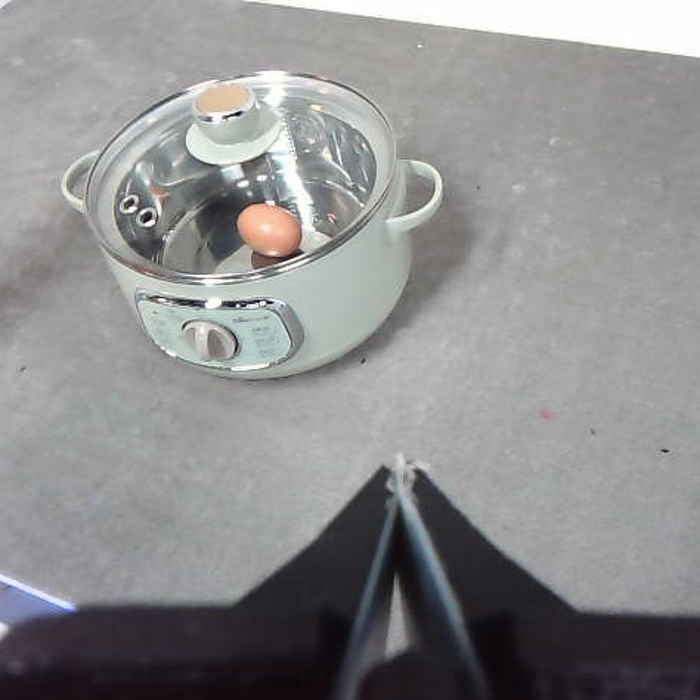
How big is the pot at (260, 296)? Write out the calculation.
Actual span ≈ 23.3 cm
Edge pixels: (134, 307), (393, 134)
Span in the image = sqrt((393 - 134)^2 + (307 - 134)^2) = 311 px
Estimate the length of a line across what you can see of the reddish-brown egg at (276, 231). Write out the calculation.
Actual span ≈ 5.0 cm
Edge pixels: (238, 231), (302, 231)
Span in the image = 302 - 238 = 64 px
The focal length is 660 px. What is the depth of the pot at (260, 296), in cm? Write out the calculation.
Depth = focal length * actual span / span in the image = 660 * 23.3 / 311 = 49.4 cm
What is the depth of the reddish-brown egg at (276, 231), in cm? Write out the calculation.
Depth = focal length * actual span / span in the image = 660 * 5.0 / 64 = 51.6 cm
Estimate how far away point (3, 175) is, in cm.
73.1
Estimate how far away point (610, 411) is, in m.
0.514
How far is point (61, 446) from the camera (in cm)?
53.1
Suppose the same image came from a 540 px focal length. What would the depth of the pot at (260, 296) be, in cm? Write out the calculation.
Depth = focal length * actual span / span in the image = 540 * 23.3 / 311 = 40.5 cm
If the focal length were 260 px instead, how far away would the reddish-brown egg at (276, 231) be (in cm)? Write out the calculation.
Depth = focal length * actual span / span in the image = 260 * 5.0 / 64 = 20.3 cm
